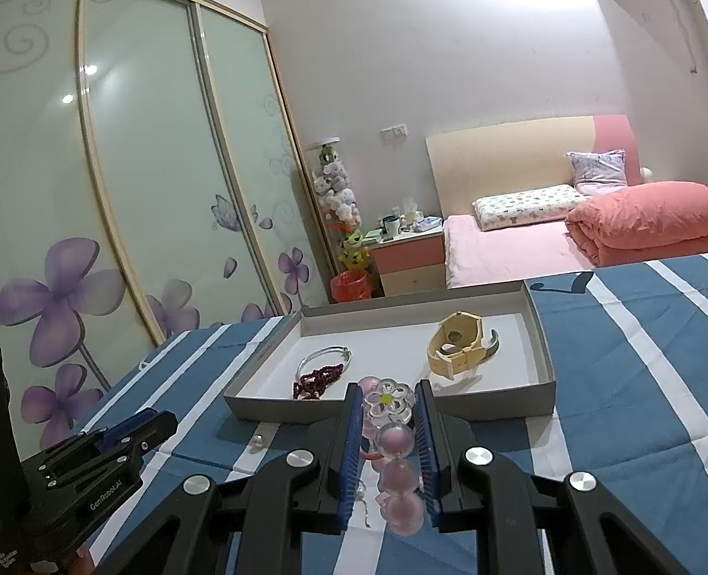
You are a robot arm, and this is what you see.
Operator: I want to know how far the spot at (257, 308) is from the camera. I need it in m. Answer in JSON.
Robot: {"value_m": 1.68}
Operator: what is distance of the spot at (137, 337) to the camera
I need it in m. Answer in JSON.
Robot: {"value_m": 0.94}
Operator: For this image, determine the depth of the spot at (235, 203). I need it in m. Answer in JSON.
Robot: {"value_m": 1.64}
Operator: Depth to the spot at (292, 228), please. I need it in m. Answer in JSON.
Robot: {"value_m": 2.11}
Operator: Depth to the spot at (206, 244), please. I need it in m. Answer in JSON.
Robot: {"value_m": 1.40}
